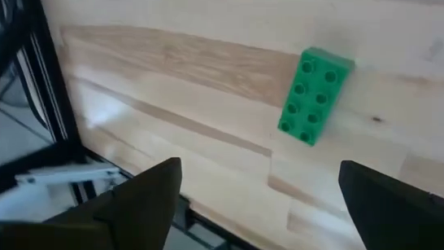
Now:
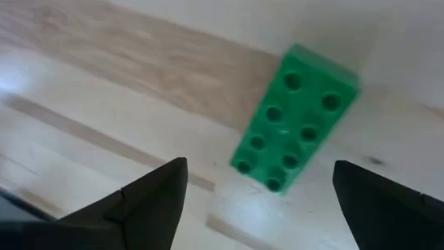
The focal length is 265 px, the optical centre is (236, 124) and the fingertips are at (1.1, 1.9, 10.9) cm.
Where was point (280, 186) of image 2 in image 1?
[309, 137]
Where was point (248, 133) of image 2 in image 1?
[286, 105]
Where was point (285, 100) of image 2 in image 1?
[304, 79]
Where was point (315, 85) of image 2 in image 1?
[319, 68]
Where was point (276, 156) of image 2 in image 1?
[304, 116]
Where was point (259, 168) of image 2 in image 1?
[294, 126]
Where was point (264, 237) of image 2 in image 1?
[309, 190]
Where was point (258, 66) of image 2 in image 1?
[292, 64]
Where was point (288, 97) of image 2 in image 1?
[305, 77]
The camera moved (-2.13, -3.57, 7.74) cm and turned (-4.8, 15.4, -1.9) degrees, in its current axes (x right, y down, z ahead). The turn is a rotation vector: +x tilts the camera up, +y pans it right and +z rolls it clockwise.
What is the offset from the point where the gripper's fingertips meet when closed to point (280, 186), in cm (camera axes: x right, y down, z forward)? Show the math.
Match in image 1: (309, 137)
Lens distortion: small
Without the rotation = (309, 137) rotated by (4.8, -15.4, 1.9) degrees = (236, 116)
Parallax in y = 116 − 186 = -70 px
Pixels from centre = 116 − 124 = -8 px
Depth = (focal length × move down − pixels from centre × move ahead) / parallax = (265 × (-3.57) − (-8) × 7.74) / (-70) = (-946.05 − (-61.92)) / (-70) = -884.13 / (-70) = 12.6 cm
Right of the camera = (x − centre x) × depth / focal length = (280 − 236) × 12.6 / 265 = 2.1 cm
Down from the camera = (y − centre y) × depth / focal length = (186 − 124) × 12.6 / 265 = 2.9 cm
From the fingertips = (right, down, depth) − fingertips = (2.1, 2.9, 12.6) − (1.1, 1.9, 10.9) = (1.0, 1.0, 1.7) cm
Is that point where the fingertips would close? maybe
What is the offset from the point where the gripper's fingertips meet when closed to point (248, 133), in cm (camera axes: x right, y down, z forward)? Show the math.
Match in image 1: (286, 105)
Lens distortion: small
Without the rotation = (286, 105) rotated by (4.8, -15.4, 1.9) degrees = (215, 83)
Parallax in y = 83 − 133 = -50 px
Pixels from centre = 83 − 124 = -41 px
Depth = (focal length × move down − pixels from centre × move ahead) / parallax = (265 × (-3.57) − (-41) × 7.74) / (-50) = (-946.05 − (-317.34)) / (-50) = -628.71 / (-50) = 12.6 cm
Right of the camera = (x − centre x) × depth / focal length = (248 − 236) × 12.6 / 265 = 0.6 cm
Down from the camera = (y − centre y) × depth / focal length = (133 − 124) × 12.6 / 265 = 0.4 cm
From the fingertips = (right, down, depth) − fingertips = (0.6, 0.4, 12.6) − (1.1, 1.9, 10.9) = (-0.5, -1.5, 1.7) cm
Is that point where the fingertips would close? no
